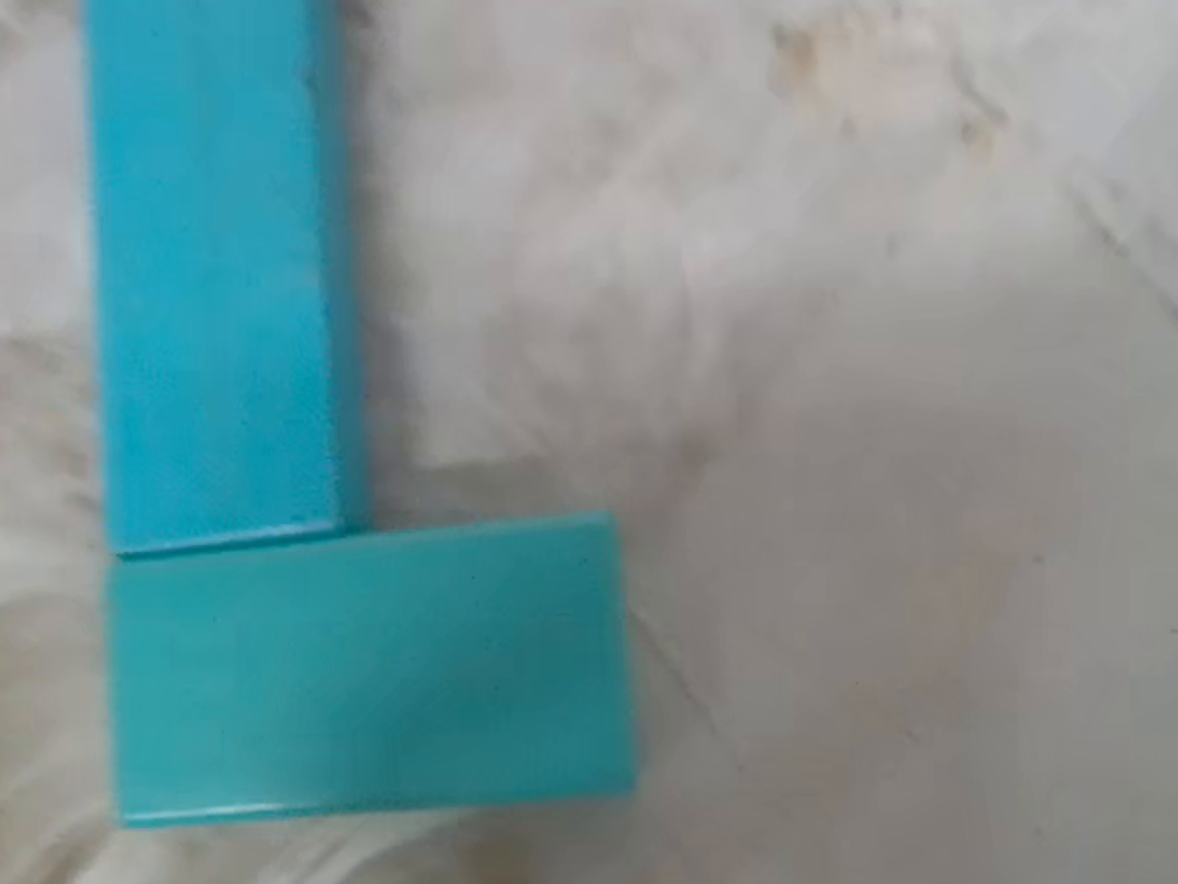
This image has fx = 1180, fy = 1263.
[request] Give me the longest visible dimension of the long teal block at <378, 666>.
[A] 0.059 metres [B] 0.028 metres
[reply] [A] 0.059 metres
